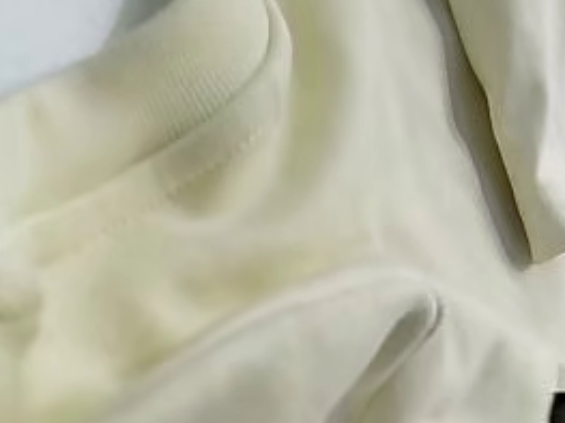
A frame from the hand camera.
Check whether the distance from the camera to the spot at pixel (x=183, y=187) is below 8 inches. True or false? true
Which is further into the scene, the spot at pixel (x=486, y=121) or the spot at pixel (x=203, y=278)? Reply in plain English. Of the spot at pixel (x=486, y=121) and the spot at pixel (x=203, y=278), the one sitting further away is the spot at pixel (x=486, y=121).
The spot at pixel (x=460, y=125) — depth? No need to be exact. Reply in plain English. The depth of the spot at pixel (x=460, y=125) is 7 inches.
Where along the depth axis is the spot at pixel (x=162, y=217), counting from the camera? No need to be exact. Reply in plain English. The estimated depth of the spot at pixel (x=162, y=217) from the camera is 4 inches.
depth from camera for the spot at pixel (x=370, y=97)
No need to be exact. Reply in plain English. Measured from the camera, the spot at pixel (x=370, y=97) is 5 inches away.
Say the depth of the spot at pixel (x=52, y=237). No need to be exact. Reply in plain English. From the viewpoint of this photo, the spot at pixel (x=52, y=237) is 3 inches away.
